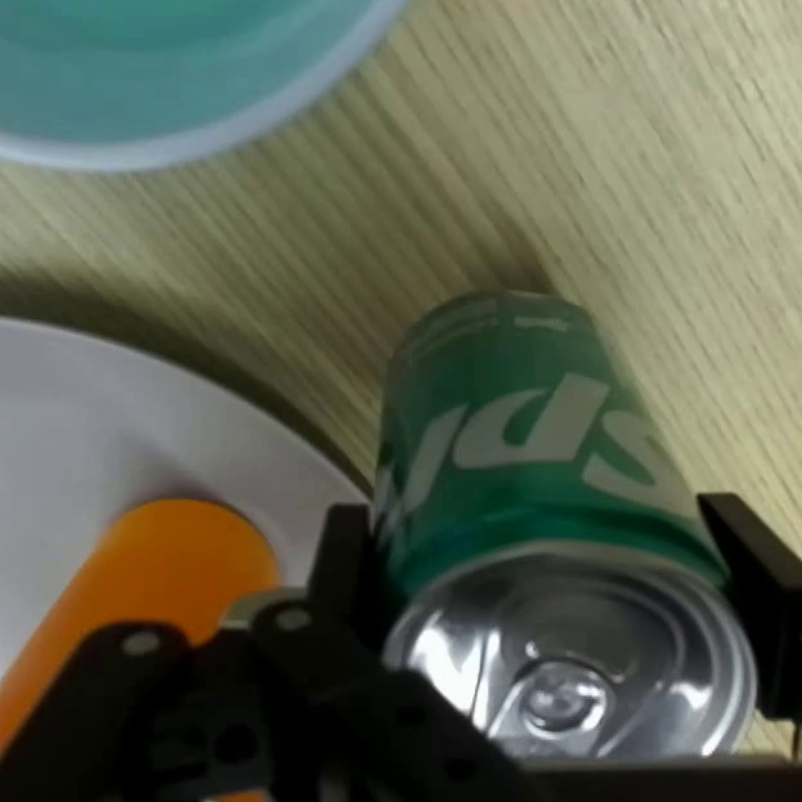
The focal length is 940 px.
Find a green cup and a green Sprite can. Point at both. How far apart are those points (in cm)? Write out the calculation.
Green cup: at (61, 81), depth: about 12.3 cm
Green Sprite can: at (564, 628), depth: about 13.1 cm
Offset in the image plane: about 10.0 cm
Depth offset = 13.1 - 12.3 = 0.8 cm
Total distance = sqrt(offset in the image plane^2 + depth offset^2) = sqrt(10.0^2 + 0.8^2) = 10.0 cm
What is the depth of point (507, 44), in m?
0.213
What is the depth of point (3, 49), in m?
0.125
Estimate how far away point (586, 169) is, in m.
0.226
